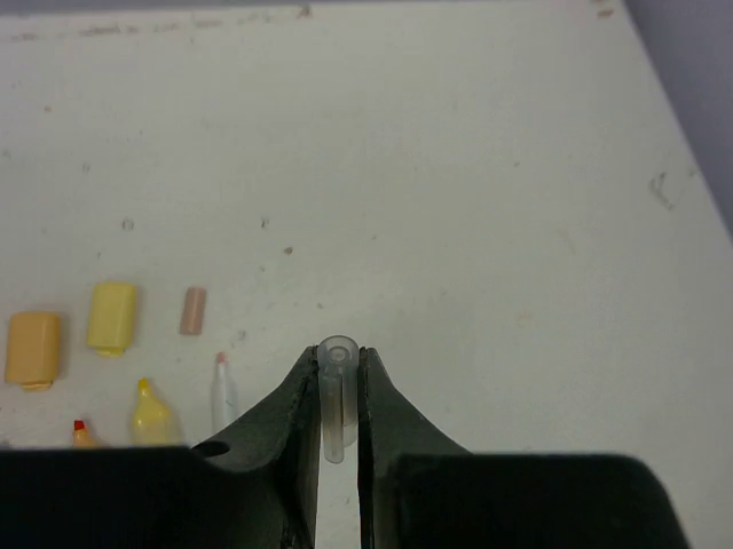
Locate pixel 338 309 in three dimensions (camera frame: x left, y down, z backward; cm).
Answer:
(2.6, 2.4, -33.5)

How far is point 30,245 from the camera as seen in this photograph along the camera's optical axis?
0.270 metres

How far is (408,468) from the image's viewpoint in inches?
1.52

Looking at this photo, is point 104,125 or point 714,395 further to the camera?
point 714,395

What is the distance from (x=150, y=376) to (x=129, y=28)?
9.91 inches

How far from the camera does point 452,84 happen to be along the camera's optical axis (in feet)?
1.403

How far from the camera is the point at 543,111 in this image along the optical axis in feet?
1.531

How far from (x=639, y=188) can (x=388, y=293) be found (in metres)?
0.342

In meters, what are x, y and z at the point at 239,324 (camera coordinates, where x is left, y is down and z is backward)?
(0.092, 0.032, -0.306)

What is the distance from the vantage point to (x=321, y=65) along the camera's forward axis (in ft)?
1.235

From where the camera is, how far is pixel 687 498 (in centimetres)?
42.5

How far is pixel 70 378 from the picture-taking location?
263mm

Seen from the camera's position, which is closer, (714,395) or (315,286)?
(315,286)

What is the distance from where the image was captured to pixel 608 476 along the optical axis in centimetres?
3.2

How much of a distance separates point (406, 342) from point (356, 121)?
0.189 meters

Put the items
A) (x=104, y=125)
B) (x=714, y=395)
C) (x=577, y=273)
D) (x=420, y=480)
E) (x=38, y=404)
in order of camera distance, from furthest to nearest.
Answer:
(x=714, y=395)
(x=577, y=273)
(x=104, y=125)
(x=38, y=404)
(x=420, y=480)

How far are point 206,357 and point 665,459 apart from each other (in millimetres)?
432

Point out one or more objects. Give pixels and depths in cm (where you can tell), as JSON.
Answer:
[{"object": "loose orange cap", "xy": [32, 348], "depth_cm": 24.6}, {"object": "slim clear pen cap", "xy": [333, 412]}]
